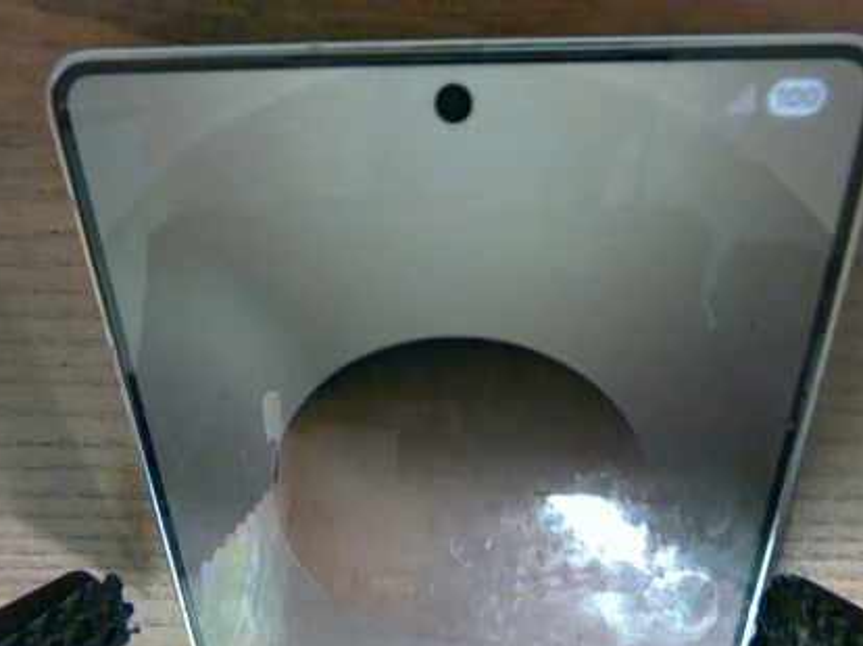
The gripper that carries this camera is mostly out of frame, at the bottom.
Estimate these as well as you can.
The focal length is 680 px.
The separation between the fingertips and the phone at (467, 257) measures 2.0 in.
